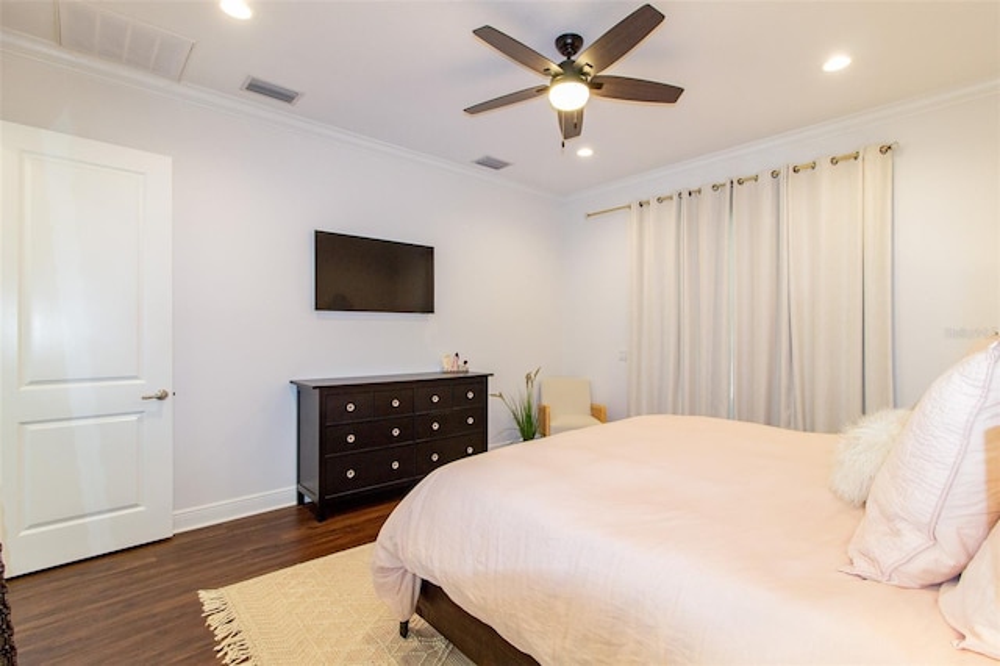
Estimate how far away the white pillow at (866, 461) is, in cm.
140.3
